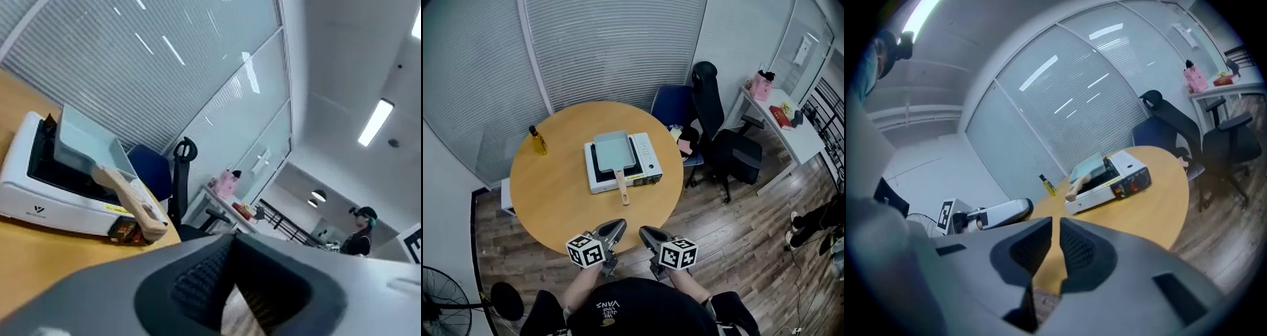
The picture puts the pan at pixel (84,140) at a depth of 35 centimetres.
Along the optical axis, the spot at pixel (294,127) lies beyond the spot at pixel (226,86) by 152 centimetres.
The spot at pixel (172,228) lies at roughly 56 centimetres from the camera.
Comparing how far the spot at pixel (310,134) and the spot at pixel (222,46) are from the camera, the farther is the spot at pixel (310,134).
